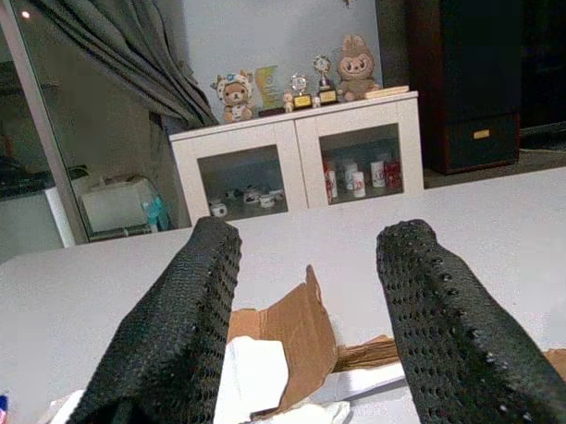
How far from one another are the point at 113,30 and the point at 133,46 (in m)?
0.074

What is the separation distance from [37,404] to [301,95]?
3.723 feet

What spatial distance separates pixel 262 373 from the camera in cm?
27.3

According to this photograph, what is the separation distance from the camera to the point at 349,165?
1138 mm

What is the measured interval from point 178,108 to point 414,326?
1349mm

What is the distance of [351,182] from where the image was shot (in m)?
1.157

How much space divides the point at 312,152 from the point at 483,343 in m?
1.047

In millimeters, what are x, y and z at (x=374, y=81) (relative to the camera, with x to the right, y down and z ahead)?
(314, -452, 1289)

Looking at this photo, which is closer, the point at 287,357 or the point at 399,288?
the point at 399,288

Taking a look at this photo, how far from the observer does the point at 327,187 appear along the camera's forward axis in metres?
1.147

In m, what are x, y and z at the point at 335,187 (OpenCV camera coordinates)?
(0.160, -0.077, 1.158)

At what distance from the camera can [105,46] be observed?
4.030ft

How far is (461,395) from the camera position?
65 mm

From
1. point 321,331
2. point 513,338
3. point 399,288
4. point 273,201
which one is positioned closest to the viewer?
point 513,338

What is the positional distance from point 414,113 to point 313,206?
0.392 meters

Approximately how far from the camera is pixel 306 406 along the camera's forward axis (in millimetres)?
259

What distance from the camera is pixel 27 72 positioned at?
4.354ft

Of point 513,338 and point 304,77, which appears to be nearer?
point 513,338

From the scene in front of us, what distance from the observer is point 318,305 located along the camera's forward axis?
0.291 m

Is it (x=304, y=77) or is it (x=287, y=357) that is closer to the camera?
(x=287, y=357)

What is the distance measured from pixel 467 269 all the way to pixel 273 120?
3.363ft

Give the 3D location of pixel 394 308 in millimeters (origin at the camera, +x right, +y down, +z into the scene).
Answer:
(29, 25, 97)

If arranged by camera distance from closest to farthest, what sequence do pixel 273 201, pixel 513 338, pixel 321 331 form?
pixel 513 338 → pixel 321 331 → pixel 273 201
